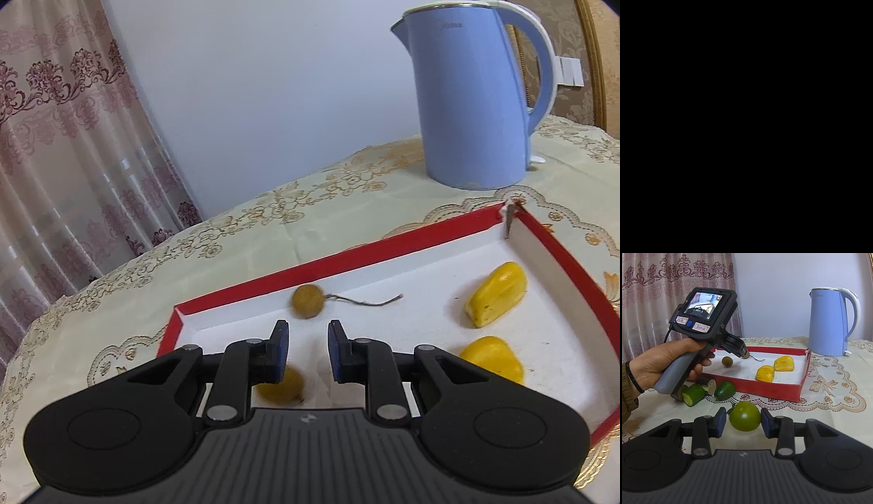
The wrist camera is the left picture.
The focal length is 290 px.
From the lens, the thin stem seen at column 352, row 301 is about 8.8 inches away.
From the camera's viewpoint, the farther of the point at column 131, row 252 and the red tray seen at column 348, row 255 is the point at column 131, row 252.
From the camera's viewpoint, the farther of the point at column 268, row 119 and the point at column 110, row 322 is the point at column 268, row 119.
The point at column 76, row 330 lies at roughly 13.4 inches from the camera.
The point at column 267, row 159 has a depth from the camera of 40.7 inches.
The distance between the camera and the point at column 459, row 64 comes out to 9.0 inches.
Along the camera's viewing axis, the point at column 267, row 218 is 15.9 inches out.
